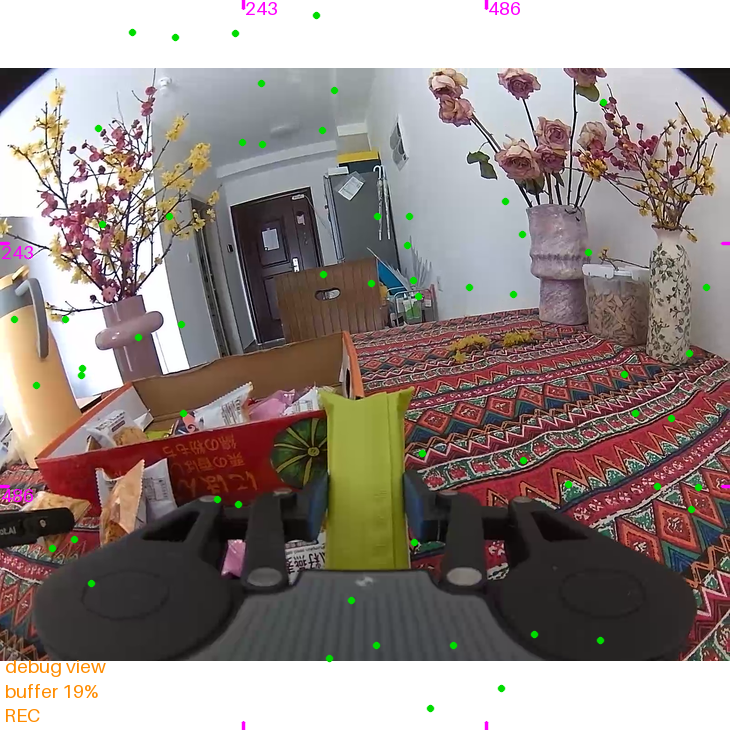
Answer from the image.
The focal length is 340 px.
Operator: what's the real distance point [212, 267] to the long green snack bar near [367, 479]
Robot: 4.17 m
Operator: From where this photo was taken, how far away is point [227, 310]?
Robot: 3.68 m
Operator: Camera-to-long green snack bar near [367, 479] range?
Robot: 0.13 m
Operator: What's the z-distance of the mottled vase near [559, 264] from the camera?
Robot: 0.52 m
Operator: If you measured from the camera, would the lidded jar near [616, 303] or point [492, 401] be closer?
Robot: Point [492, 401]
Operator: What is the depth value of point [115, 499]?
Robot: 0.17 m
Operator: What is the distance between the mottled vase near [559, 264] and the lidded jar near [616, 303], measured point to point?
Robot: 0.16 m
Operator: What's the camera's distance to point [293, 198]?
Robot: 4.08 m
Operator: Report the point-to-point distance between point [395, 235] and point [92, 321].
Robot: 2.91 m
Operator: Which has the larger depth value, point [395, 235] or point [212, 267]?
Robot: Point [212, 267]
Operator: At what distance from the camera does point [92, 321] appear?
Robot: 2.28 m
